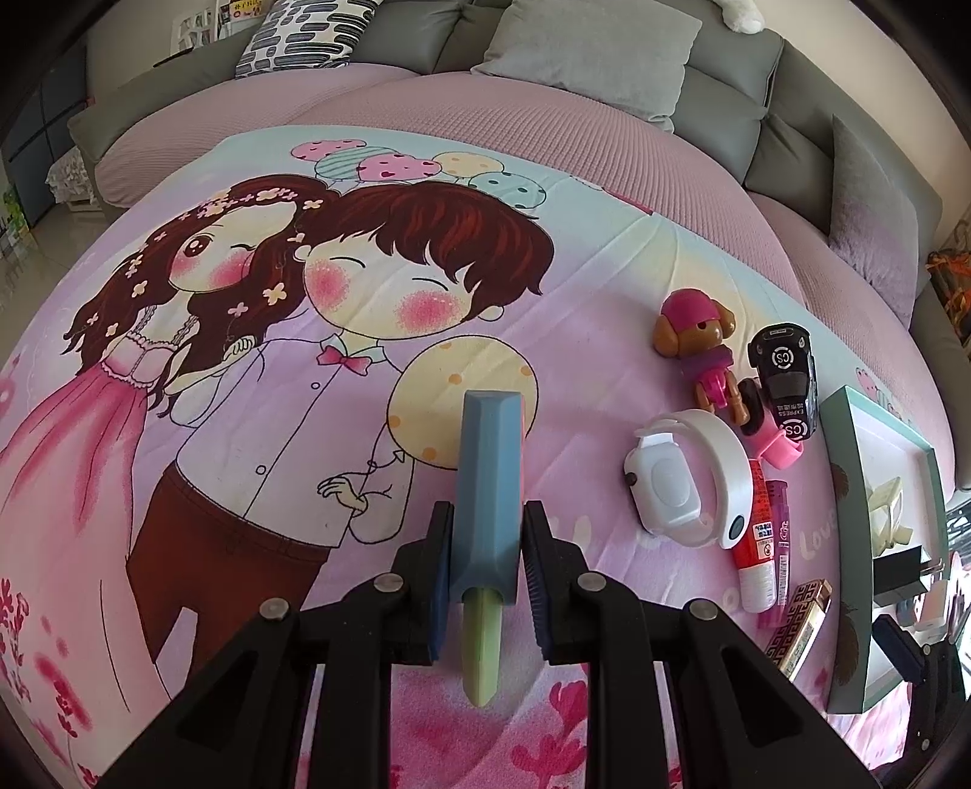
Measured across, the blue block comes to 1.8 centimeters.
The scene depth at the blue block is 10.1 centimeters.
